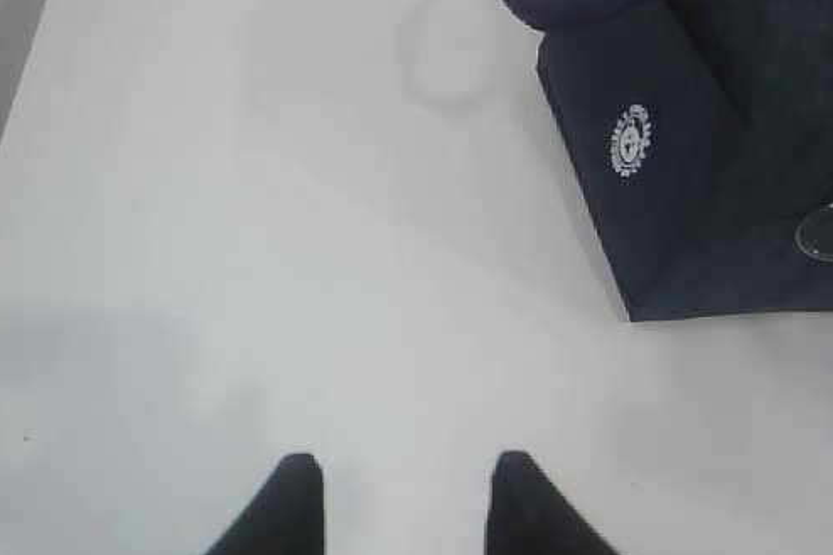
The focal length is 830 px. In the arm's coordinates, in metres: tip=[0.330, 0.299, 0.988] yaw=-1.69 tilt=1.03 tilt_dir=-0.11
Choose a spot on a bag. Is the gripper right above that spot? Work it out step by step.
Bag: pixel (725, 117)
Going straight down, the gripper lands: below the image
Gap right in the image ≈ 0.125 m
Gap up in the image ≈ 0.204 m
Image right, in the arm's axes = (cos(yaw), sin(yaw)) = (cos(-1.69), sin(-1.69)) = (-0.119, -0.993)
Image up, in the arm's axes = (-sin(yaw), cos(yaw)) = (0.993, -0.119)
Move = gap right × image right + gap up × image up = 0.125 × (-0.119, -0.993) + 0.204 × (0.993, -0.119) = (0.188, -0.148) m
Goal = tip + move = (0.330, 0.299) + (0.188, -0.148) = (0.518, 0.151) m
Length of the move = √(0.188² + (-0.148)²) = 0.239 m
Lined up (within 0.02 m)? 0.239 ≥ 0.02, so no
